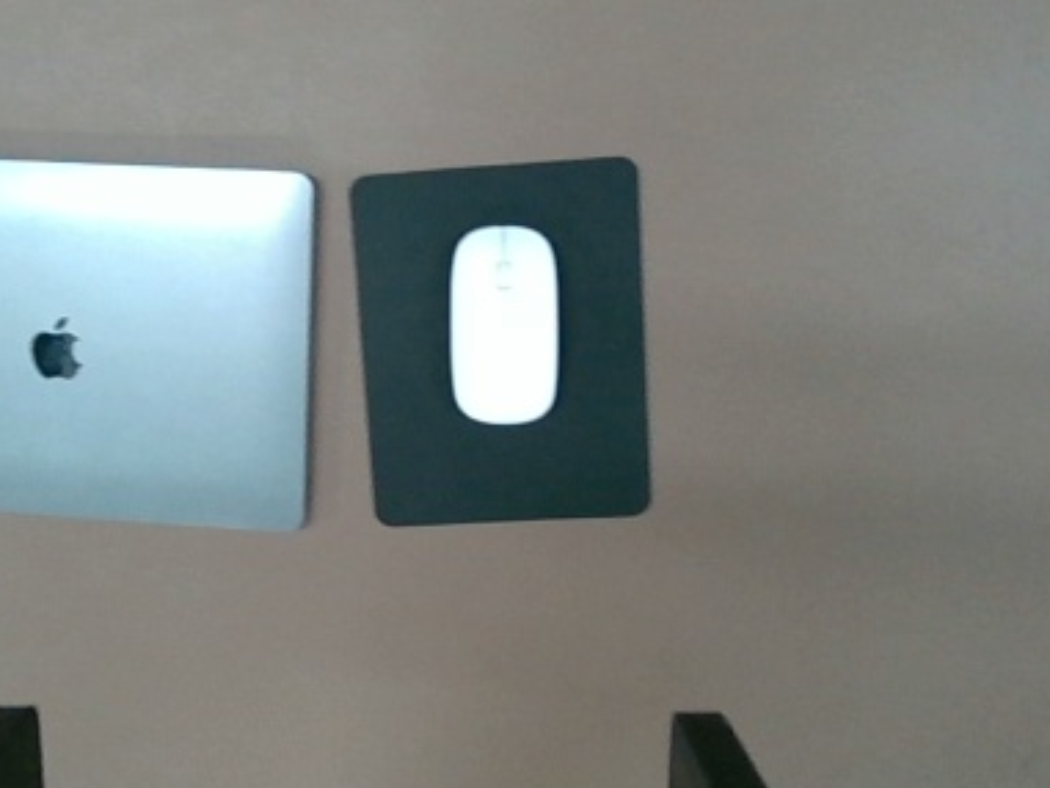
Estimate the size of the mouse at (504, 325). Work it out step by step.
Actual size: about 11.4 cm
Opposite edges: (504, 224), (504, 425)
Size in the image = 425 - 224 = 201 px
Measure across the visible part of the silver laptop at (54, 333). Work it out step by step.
Actual size: about 21.2 cm
Opposite edges: (47, 515), (61, 162)
Size in the image = sqrt((61 - 47)^2 + (515 - 162)^2) = 353 px
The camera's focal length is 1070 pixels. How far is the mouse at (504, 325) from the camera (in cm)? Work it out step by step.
Distance = focal length * actual size / size in the image = 1070 * 11.4 / 201 = 60.7 cm
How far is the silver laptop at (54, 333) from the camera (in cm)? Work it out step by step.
Distance = focal length * actual size / size in the image = 1070 * 21.2 / 353 = 64.3 cm
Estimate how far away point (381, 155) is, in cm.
61.1
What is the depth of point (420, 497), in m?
0.640
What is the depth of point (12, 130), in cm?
62.2
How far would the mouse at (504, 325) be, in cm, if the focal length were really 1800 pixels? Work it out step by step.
Distance = focal length * actual size / size in the image = 1800 * 11.4 / 201 = 102.1 cm
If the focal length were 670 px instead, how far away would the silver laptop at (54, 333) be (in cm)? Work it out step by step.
Distance = focal length * actual size / size in the image = 670 * 21.2 / 353 = 40.2 cm
